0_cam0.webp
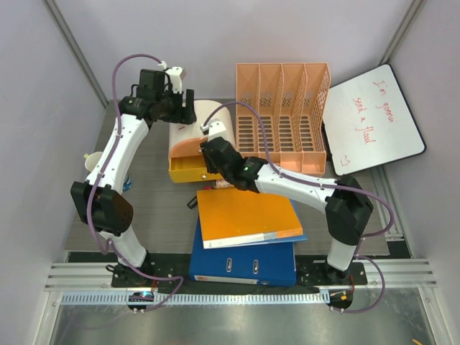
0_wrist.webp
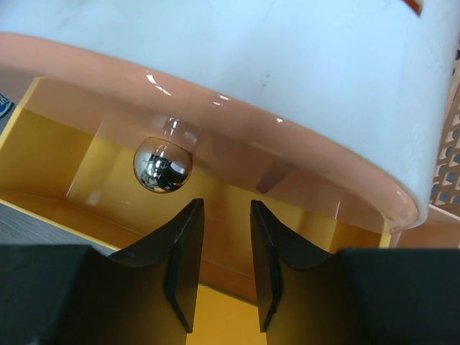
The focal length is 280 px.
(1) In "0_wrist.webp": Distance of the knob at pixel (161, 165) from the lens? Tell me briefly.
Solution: Depth: 10.4 cm.
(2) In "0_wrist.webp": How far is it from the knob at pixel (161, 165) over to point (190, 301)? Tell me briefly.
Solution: approx 5.1 cm
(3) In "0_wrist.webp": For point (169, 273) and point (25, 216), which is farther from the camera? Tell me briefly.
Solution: Point (25, 216).
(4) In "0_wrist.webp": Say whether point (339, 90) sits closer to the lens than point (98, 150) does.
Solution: yes
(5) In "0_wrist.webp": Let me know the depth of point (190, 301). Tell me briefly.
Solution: Close to 10.2 cm.
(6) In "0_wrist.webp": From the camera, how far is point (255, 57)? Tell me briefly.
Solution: Approximately 7.2 cm.
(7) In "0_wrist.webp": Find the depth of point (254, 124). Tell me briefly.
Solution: Its depth is about 7.2 cm.
